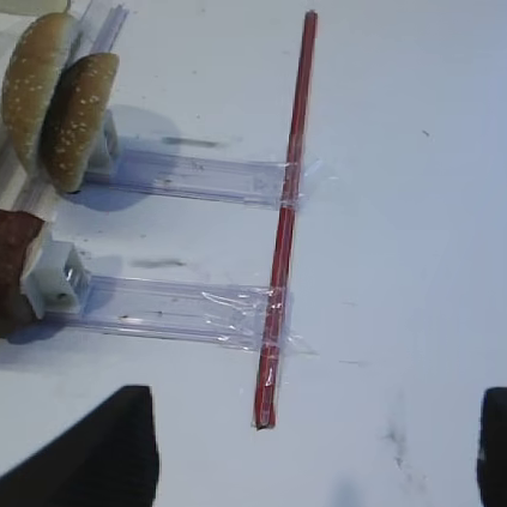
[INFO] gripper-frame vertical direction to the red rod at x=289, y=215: Down.
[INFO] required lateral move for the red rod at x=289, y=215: Left.
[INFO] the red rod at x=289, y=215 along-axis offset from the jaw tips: 27.9 cm.
